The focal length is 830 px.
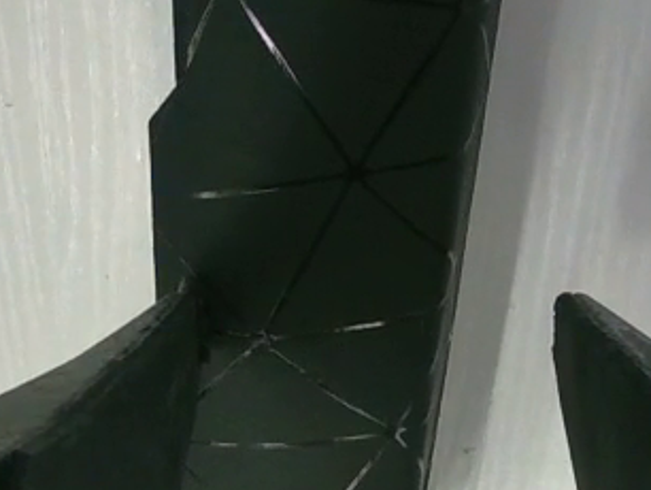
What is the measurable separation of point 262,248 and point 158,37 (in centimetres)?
5.9

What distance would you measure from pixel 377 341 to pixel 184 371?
0.033 meters

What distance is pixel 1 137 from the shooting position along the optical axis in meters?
0.194

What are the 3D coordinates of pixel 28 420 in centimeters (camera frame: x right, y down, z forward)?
(-3.2, 1.9, 9.2)

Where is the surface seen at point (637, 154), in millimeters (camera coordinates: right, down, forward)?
(59, -17, 153)

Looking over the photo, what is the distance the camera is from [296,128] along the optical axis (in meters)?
0.127

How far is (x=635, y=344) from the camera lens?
11.3 centimetres

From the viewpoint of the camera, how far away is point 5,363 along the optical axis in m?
0.228

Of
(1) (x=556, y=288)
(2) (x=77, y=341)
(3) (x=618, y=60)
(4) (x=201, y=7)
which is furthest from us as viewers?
(2) (x=77, y=341)

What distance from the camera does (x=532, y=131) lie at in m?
0.157

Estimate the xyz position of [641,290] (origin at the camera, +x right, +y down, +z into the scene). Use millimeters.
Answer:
(64, 9, 165)

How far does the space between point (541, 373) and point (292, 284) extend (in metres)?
0.071

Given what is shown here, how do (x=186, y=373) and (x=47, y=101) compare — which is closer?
(x=186, y=373)

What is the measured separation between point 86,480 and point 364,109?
0.064 m

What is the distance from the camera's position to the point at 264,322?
0.145 metres

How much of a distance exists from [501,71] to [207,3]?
2.33 inches

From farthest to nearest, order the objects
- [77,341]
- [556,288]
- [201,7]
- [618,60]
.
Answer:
[77,341]
[556,288]
[618,60]
[201,7]

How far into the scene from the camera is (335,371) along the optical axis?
0.483 feet

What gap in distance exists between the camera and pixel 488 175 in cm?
16.4

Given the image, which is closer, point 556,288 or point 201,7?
point 201,7

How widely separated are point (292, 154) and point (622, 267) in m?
0.076

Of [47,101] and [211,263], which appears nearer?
[211,263]

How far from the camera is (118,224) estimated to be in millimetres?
196
